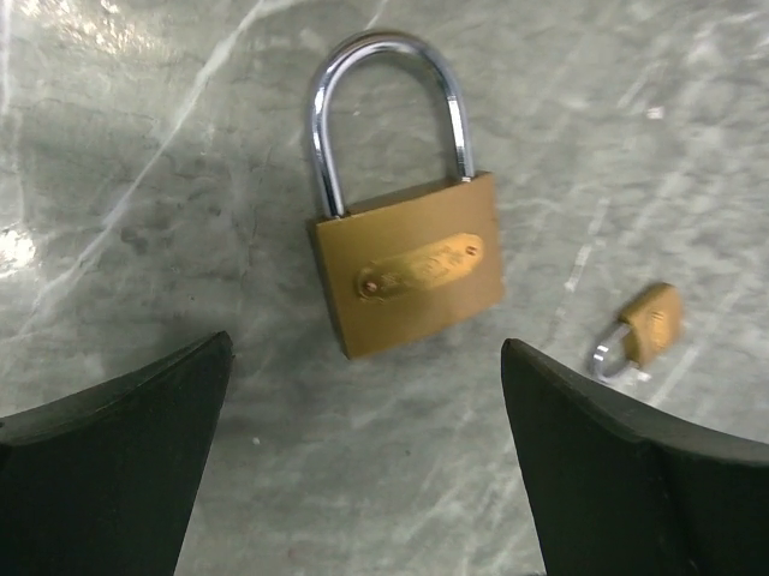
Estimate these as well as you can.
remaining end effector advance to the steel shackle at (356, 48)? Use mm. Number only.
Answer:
69
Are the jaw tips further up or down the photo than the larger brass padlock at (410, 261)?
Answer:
Down
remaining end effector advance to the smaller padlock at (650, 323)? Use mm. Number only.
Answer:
57
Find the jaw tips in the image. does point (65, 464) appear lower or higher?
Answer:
Lower
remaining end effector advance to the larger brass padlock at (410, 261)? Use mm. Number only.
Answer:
27
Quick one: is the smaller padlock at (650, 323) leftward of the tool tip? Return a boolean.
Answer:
False
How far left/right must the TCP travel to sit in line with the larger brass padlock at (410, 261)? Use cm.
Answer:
1.5 right
